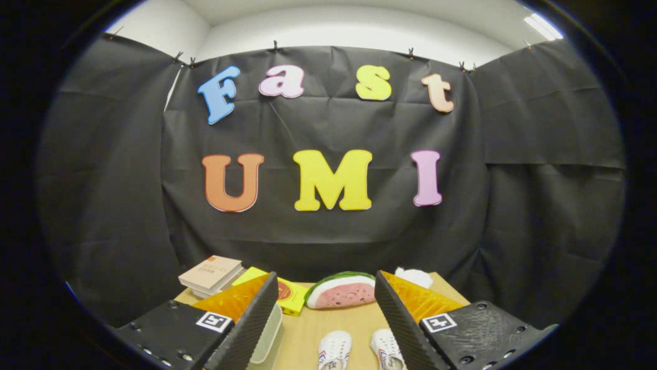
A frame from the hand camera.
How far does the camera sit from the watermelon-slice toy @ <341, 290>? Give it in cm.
approx. 61.4 cm
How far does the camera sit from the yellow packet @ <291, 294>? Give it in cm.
approx. 64.1 cm
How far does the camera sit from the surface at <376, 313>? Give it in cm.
approx. 57.1 cm
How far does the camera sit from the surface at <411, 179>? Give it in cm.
approx. 88.7 cm
